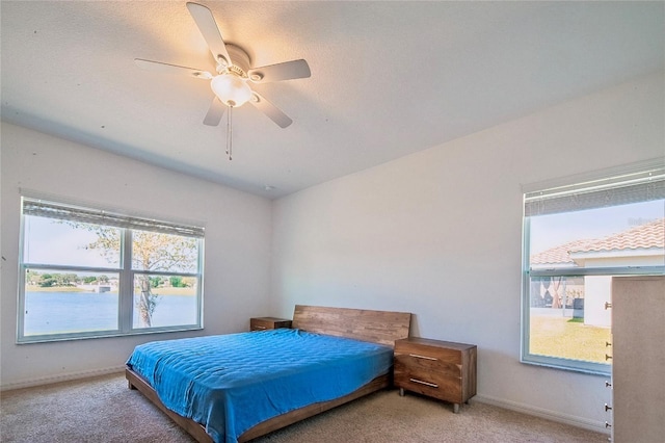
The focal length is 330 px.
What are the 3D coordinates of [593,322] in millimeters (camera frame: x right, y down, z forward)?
(2100, 814, 2680)

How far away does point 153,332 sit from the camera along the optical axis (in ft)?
14.3

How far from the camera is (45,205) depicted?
12.1 feet

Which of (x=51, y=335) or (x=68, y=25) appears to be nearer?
(x=68, y=25)

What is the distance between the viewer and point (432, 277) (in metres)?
3.66

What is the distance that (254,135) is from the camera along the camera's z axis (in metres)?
3.54

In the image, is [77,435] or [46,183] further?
[46,183]

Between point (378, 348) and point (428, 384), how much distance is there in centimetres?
60

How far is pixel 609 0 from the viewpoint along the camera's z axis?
1835mm

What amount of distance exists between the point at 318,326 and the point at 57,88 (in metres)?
3.81

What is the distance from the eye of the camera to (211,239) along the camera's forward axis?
200 inches

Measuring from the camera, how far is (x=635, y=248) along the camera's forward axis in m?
2.53

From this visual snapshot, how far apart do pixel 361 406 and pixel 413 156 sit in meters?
2.71

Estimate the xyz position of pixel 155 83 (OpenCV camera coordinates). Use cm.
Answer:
(-140, -109, 264)

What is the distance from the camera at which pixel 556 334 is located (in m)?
2.84

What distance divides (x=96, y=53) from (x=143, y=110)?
770 millimetres

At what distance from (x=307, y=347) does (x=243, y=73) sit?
8.59 ft

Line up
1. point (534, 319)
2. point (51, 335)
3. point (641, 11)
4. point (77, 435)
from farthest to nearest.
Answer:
point (51, 335)
point (534, 319)
point (77, 435)
point (641, 11)

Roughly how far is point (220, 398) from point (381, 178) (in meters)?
3.06

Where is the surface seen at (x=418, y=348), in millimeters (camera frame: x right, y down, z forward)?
(830, 1233, 3230)

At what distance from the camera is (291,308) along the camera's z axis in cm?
541

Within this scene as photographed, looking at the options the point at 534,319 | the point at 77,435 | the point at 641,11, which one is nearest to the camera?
the point at 641,11
